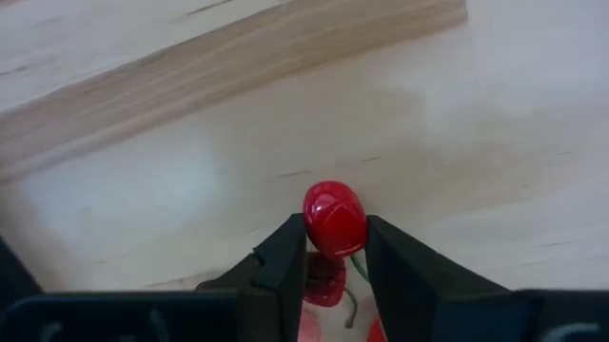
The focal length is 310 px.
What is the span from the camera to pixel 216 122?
0.113 metres

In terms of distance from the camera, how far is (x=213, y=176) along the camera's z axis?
121mm

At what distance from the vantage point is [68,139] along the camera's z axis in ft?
0.393

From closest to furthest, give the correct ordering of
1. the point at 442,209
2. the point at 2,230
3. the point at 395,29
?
the point at 395,29 → the point at 442,209 → the point at 2,230

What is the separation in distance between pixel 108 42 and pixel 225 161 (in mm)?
57

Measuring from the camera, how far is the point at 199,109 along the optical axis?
0.112 m

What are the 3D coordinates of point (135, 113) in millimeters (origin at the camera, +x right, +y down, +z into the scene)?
(-64, -23, 114)

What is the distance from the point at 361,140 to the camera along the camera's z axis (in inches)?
4.39

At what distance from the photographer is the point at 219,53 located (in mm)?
104

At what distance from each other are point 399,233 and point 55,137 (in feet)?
0.437

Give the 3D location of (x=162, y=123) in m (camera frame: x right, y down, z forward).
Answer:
(-0.054, -0.019, 0.115)

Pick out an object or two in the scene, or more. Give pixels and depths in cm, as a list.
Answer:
- glossy round strawberry (334, 218): 10.1 cm

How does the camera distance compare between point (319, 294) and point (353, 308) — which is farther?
point (353, 308)

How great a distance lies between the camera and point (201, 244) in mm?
133

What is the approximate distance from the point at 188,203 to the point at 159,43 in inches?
2.41

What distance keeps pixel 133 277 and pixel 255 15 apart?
0.127m

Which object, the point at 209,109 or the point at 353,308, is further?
the point at 353,308

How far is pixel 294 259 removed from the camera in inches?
2.86
